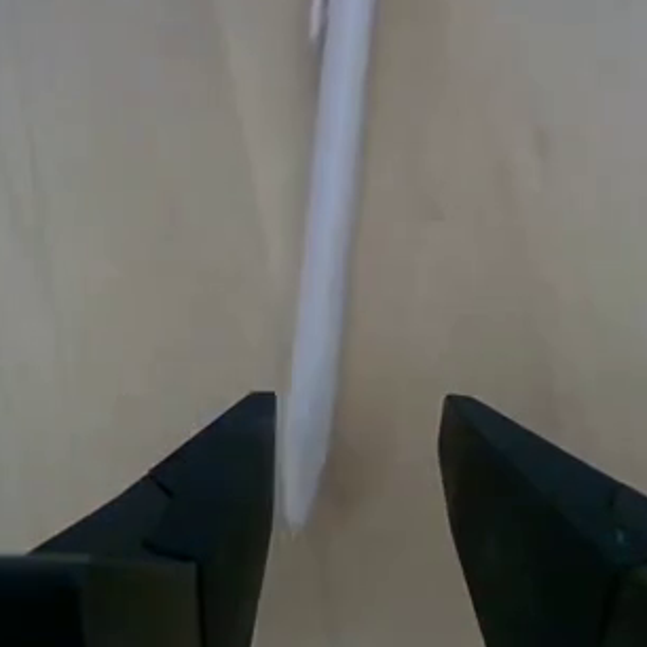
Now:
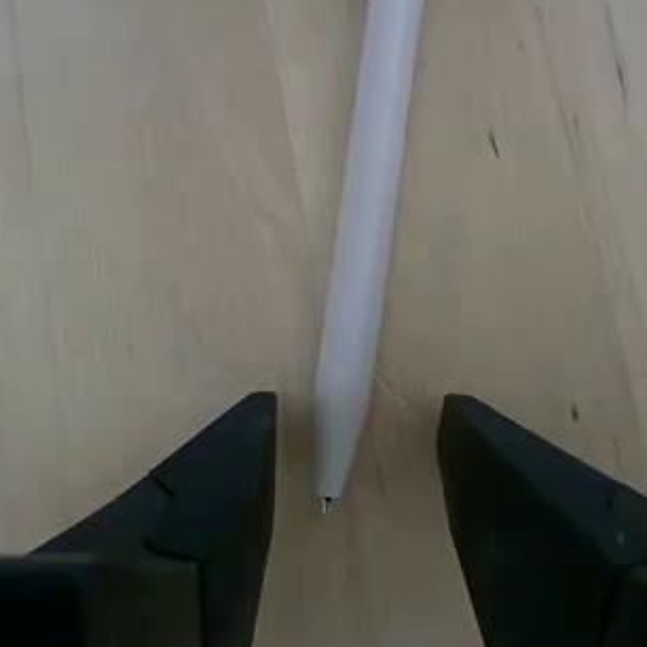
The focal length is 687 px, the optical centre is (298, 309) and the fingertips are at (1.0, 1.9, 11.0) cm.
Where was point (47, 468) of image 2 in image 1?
[67, 497]
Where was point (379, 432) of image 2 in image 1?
[340, 459]
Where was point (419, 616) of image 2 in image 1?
[399, 625]
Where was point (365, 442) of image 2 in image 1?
[329, 468]
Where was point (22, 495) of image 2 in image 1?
[46, 519]
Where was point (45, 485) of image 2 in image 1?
[65, 510]
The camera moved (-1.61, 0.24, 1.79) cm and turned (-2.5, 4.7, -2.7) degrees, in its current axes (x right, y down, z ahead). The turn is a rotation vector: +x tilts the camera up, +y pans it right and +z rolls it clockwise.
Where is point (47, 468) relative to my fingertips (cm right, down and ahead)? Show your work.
Same point in image 1: (67, 497)
Lens distortion: small
Without the rotation = (67, 497) rotated by (2.5, -4.7, 2.7) degrees = (-3, 458)
Parallax in x = -3 - 47 = -50 px
Pixels from centre = -3 - 298 = -301 px
Depth = (focal length * move right - pixels from centre * move ahead) / parallax = (687 * (-1.61) - (-301) * 1.79) / (-50) = (-1106.07 - (-538.79)) / (-50) = -567.28 / (-50) = 11.3 cm
Right of the camera = (x - centre x) * depth / focal length = (47 - 298) * 11.3 / 687 = -4.1 cm
Down from the camera = (y - centre y) * depth / focal length = (468 - 309) * 11.3 / 687 = 2.6 cm
From the fingertips = (right, down, depth) - fingertips = (-4.1, 2.6, 11.3) - (1.0, 1.9, 11.0) = (-5.1, 0.7, 0.3) cm
Between the fingers? no
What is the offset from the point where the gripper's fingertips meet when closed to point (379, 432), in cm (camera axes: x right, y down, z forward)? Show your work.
Same point in image 1: (340, 459)
Lens distortion: small
Without the rotation = (340, 459) rotated by (2.5, -4.7, 2.7) degrees = (277, 428)
Parallax in x = 277 - 379 = -102 px
Pixels from centre = 277 - 298 = -21 px
Depth = (focal length * move right - pixels from centre * move ahead) / parallax = (687 * (-1.61) - (-21) * 1.79) / (-102) = (-1106.07 - (-37.59)) / (-102) = -1068.48 / (-102) = 10.5 cm
Right of the camera = (x - centre x) * depth / focal length = (379 - 298) * 10.5 / 687 = 1.2 cm
Down from the camera = (y - centre y) * depth / focal length = (432 - 309) * 10.5 / 687 = 1.9 cm
From the fingertips = (right, down, depth) - fingertips = (1.2, 1.9, 10.5) - (1.0, 1.9, 11.0) = (0.2, 0.0, -0.5) cm
Between the fingers? yes
